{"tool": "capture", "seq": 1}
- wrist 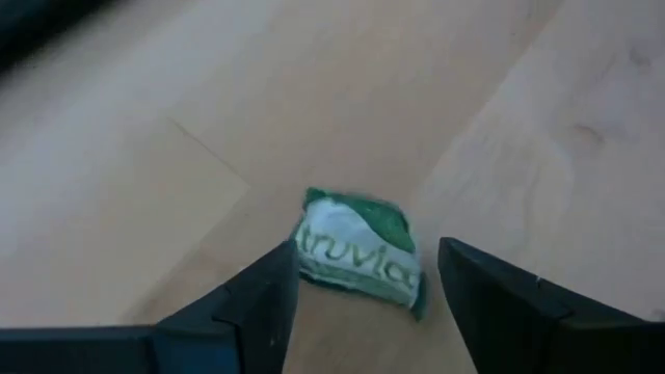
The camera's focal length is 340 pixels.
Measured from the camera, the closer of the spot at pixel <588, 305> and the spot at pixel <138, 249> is the spot at pixel <588, 305>.
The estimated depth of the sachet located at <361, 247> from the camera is 3.9 inches.
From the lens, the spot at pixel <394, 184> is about 4.5 inches away.
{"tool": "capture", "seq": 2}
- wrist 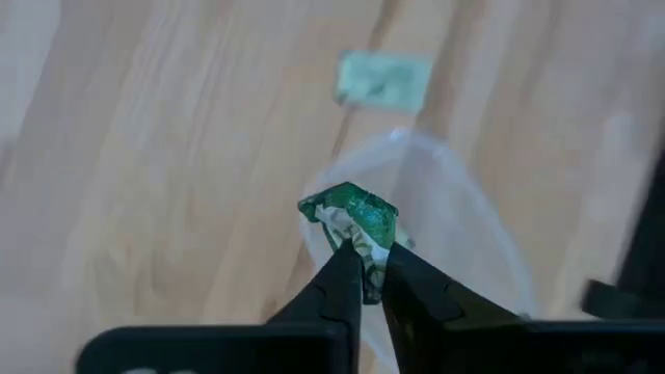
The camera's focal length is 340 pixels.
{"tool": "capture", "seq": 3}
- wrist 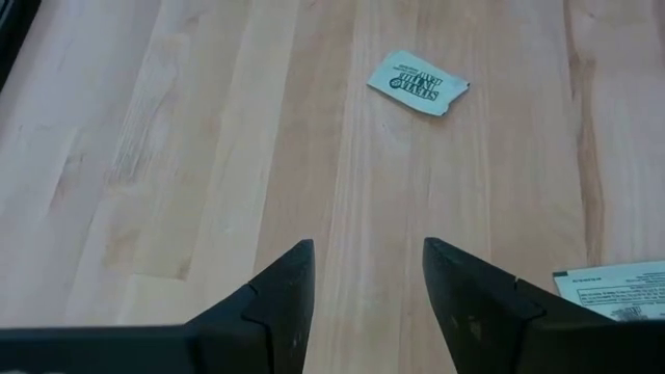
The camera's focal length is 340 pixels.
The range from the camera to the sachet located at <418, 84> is 8.8 inches.
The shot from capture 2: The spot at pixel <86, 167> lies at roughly 8.2 inches from the camera.
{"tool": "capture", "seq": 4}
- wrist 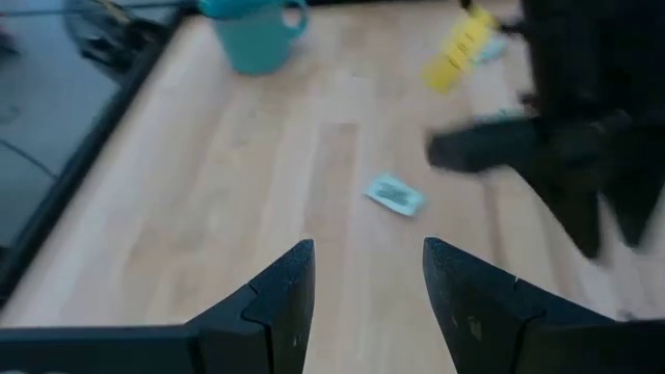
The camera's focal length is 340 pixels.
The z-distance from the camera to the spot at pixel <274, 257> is 13.5 inches.
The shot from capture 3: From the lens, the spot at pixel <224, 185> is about 9.4 inches away.
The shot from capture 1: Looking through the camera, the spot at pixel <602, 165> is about 4.7 inches away.
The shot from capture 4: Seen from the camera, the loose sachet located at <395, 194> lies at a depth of 14.2 inches.
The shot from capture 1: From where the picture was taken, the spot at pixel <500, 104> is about 5.0 inches away.
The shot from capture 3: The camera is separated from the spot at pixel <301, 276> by 3.2 inches.
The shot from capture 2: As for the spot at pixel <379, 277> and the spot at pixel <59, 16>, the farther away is the spot at pixel <59, 16>.
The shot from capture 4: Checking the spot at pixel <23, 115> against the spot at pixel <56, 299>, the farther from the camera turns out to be the spot at pixel <23, 115>.
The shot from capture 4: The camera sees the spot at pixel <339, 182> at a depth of 15.0 inches.
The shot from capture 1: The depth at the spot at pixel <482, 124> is 4.9 inches.
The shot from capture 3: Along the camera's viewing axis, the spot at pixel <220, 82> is 10.5 inches out.
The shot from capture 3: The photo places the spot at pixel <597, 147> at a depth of 7.4 inches.
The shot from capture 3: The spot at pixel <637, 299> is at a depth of 6.4 inches.
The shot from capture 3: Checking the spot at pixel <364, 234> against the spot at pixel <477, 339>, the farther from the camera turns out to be the spot at pixel <364, 234>.
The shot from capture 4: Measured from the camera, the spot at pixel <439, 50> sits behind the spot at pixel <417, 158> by 4.1 inches.
